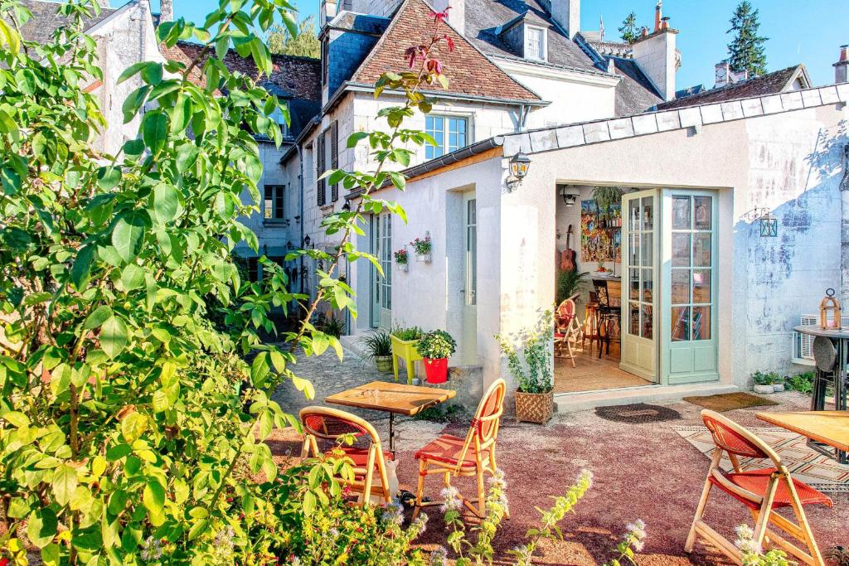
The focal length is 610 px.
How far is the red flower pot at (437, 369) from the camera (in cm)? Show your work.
Edge pixels: (436, 358), (436, 384)
True size ≈ 30.8 cm
Size in the image = 384 - 358 = 26 px
Distance = focal length · true size / size in the image = 610 · 30.8 / 26 = 722.6 cm
